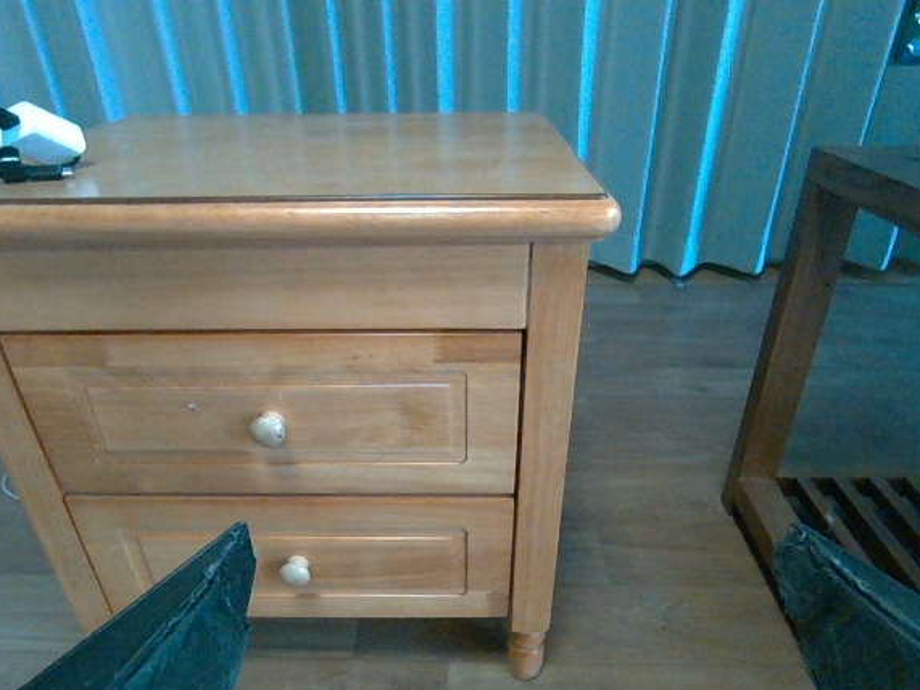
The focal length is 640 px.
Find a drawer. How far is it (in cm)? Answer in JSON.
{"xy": [379, 411], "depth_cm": 47.7}
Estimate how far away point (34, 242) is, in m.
0.402
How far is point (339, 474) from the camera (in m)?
0.509
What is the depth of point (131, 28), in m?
1.289
